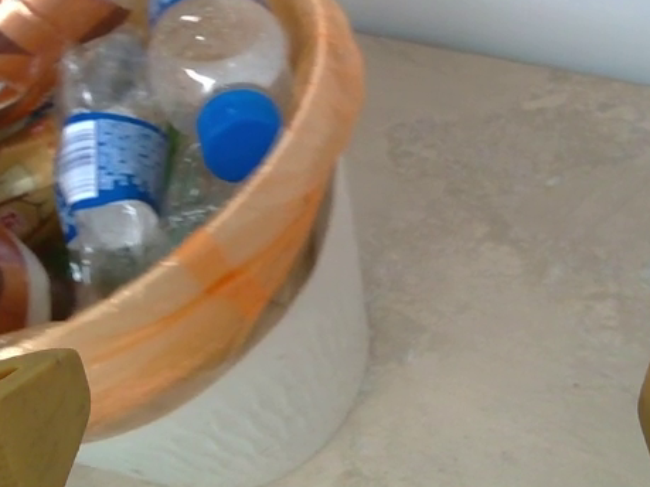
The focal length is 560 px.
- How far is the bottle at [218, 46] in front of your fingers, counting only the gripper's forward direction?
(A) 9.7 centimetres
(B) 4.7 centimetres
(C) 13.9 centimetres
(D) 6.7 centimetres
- C
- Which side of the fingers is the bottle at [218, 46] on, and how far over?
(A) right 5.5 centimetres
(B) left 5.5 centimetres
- B
